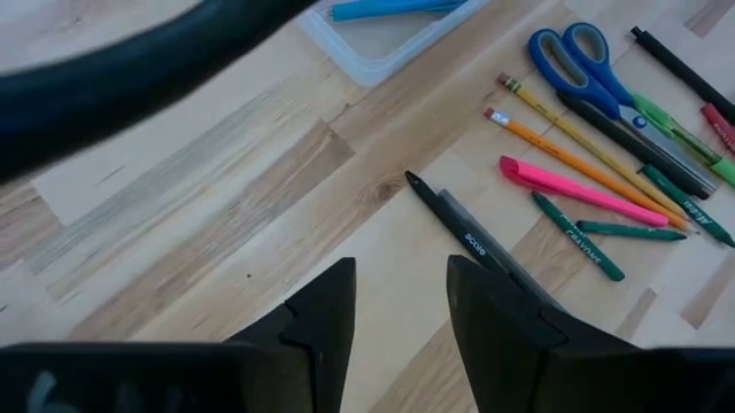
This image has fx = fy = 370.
To grasp the green pen @ (590,227), the jaws have to slide right.
To grasp the green marker @ (555,213), the jaws have to slide right.
To grasp the grey pen @ (501,256), the jaws have to slide right.
Along the gripper's pointing direction, the green marker @ (555,213) lies ahead of the fingertips by 165 millimetres.
The forward offset of the grey pen @ (501,256) from the gripper's fingertips along the gripper's axis is 142 millimetres.
Along the gripper's pointing direction, the green pen @ (590,227) lies ahead of the fingertips by 163 millimetres.
